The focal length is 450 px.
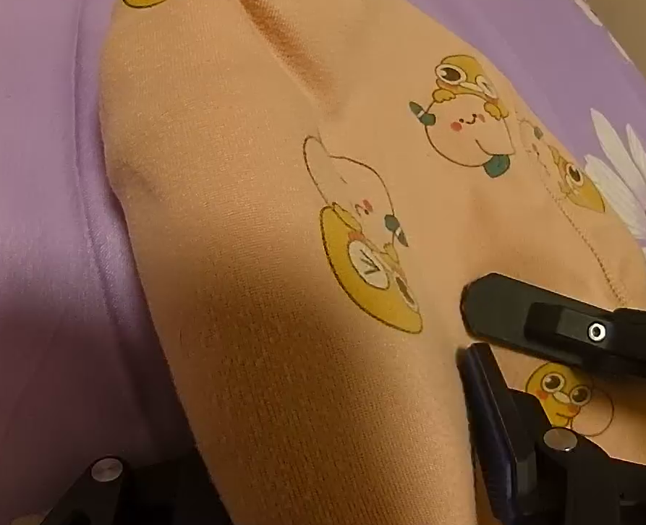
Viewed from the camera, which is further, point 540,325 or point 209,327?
point 540,325

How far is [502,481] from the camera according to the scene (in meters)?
0.07

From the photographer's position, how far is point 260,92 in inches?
3.10

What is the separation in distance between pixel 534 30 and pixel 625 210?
0.595 feet

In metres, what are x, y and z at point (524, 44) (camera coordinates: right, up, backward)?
(0.142, 0.161, -0.275)

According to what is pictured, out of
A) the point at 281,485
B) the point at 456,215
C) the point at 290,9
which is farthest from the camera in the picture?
the point at 456,215

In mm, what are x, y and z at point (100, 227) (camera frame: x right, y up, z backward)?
(-54, 8, -98)

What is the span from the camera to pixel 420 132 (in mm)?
128

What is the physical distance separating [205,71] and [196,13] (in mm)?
16

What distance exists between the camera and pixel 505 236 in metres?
0.13

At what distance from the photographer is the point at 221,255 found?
0.07 metres

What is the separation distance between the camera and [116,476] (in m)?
0.07

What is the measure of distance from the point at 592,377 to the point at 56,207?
152 millimetres

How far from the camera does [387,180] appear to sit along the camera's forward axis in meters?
0.12

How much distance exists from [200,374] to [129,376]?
3.2 centimetres

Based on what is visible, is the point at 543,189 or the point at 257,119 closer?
the point at 257,119

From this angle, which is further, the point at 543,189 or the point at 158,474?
the point at 543,189

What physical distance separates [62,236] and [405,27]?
120mm

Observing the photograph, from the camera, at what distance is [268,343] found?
65 millimetres

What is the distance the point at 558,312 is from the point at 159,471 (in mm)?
104

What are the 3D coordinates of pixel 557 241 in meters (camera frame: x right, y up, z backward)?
(0.077, 0.007, -0.132)

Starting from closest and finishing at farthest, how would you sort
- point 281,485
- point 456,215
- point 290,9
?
1. point 281,485
2. point 290,9
3. point 456,215

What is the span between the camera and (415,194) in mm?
122
